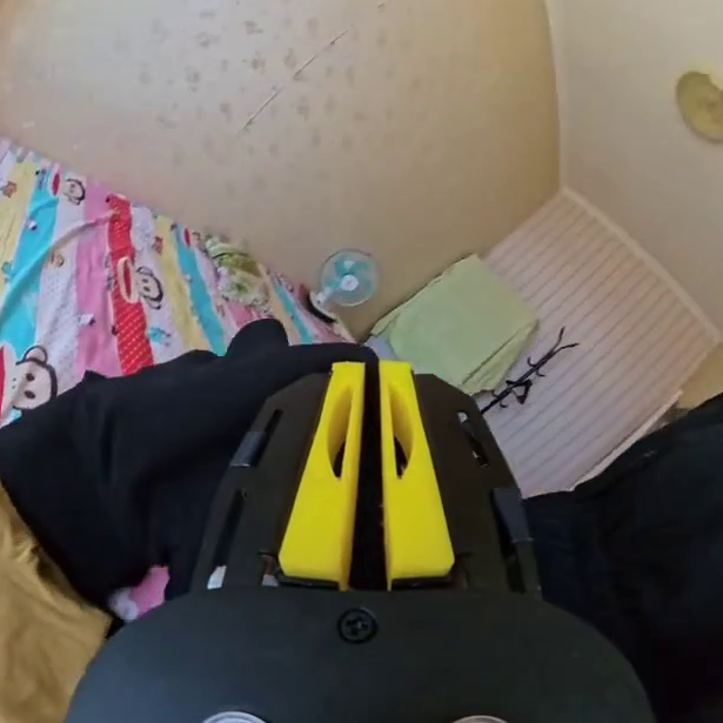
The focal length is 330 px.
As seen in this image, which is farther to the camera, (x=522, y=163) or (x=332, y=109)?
(x=522, y=163)

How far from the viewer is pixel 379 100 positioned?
142.4 cm

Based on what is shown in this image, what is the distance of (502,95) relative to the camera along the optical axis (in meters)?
1.694

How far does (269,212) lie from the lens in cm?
164.4

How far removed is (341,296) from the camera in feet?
6.642

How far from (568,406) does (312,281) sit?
2.326 metres

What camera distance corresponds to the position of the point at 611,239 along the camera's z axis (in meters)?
2.617

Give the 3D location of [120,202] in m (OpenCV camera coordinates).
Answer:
(-1.013, -0.664, 1.094)

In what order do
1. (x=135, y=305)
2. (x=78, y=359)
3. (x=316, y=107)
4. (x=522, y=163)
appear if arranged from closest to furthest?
(x=78, y=359) < (x=135, y=305) < (x=316, y=107) < (x=522, y=163)

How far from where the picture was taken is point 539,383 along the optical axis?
2.654 meters

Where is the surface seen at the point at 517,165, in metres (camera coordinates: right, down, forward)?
(1.286, -1.641, 2.310)

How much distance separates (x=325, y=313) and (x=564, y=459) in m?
2.295

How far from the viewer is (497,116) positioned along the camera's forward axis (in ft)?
6.021

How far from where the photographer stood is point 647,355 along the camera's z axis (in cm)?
231.9

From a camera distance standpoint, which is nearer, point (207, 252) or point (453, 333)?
point (207, 252)

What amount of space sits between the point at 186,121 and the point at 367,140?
94.7cm

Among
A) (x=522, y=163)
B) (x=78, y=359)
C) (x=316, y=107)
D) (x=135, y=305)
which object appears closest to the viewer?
(x=78, y=359)

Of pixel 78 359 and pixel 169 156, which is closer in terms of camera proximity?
pixel 78 359

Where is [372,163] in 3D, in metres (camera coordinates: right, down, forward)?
(0.053, -1.137, 1.730)

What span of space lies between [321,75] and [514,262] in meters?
2.446

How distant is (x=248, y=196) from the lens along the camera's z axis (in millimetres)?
1515

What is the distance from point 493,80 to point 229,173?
1722 mm

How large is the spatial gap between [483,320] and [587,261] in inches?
51.06
